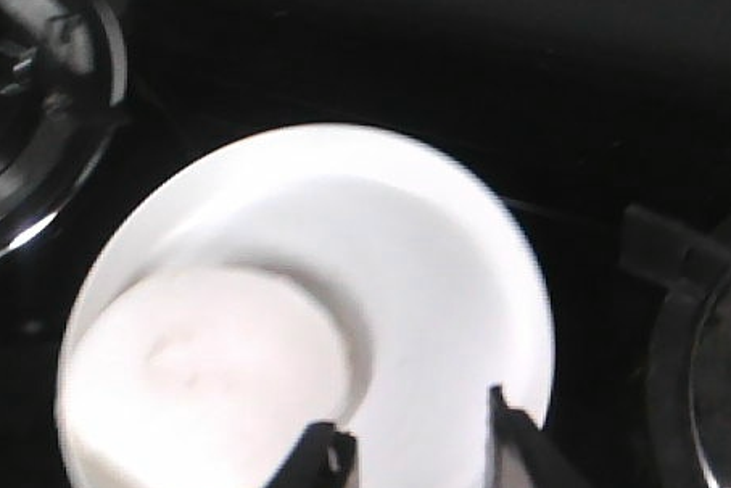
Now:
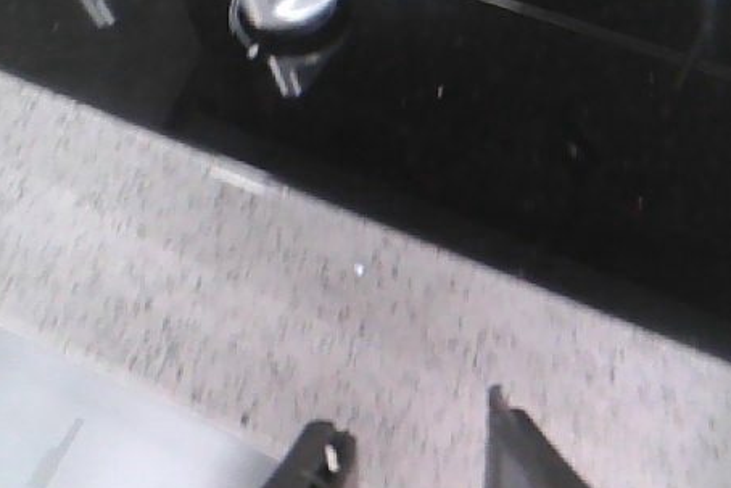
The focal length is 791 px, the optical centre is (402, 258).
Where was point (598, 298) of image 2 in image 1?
out of view
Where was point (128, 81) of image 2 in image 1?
out of view
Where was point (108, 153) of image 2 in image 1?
out of view
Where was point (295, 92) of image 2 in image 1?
out of view
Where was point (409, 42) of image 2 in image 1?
out of view
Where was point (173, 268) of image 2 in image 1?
out of view
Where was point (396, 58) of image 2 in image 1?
out of view
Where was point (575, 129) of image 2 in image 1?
out of view
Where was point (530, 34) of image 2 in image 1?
out of view
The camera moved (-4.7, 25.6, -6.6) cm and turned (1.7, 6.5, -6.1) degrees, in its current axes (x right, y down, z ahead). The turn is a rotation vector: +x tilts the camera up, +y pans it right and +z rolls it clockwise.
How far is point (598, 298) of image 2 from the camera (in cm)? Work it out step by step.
Same point in image 1: out of view, so can't triangulate
Depth ≈ 26.2 cm
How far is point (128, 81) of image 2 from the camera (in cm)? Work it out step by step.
Same point in image 1: out of view, so can't triangulate
Depth ≈ 31.0 cm
